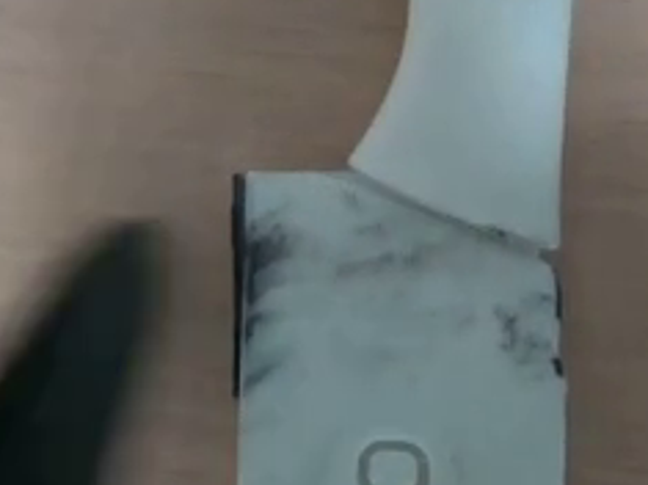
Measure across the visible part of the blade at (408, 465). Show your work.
True span ~ 4.4 cm
Endpoints: (238, 463), (563, 467)
Span in the image = sqrt((563 - 238)**2 + (467 - 463)**2) = 325 px
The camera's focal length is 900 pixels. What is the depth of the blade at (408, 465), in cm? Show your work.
Distance from the camera = focal length * true span / span in the image = 900 * 4.4 / 325 = 12.2 cm
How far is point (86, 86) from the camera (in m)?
0.138
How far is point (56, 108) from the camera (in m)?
0.138
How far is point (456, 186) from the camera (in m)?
0.120
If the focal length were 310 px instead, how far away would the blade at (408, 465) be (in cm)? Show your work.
Distance from the camera = focal length * true span / span in the image = 310 * 4.4 / 325 = 4.2 cm
